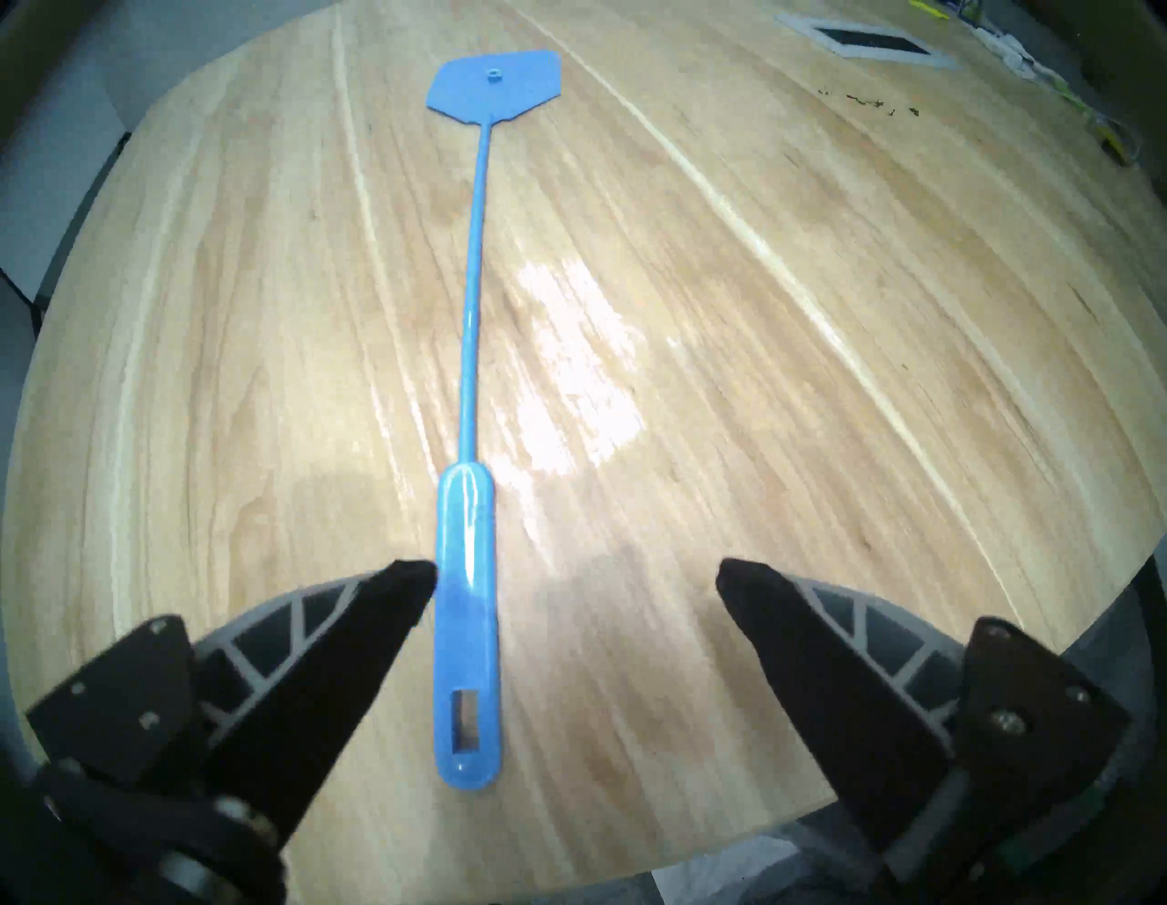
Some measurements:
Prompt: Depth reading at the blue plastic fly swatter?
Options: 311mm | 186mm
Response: 311mm

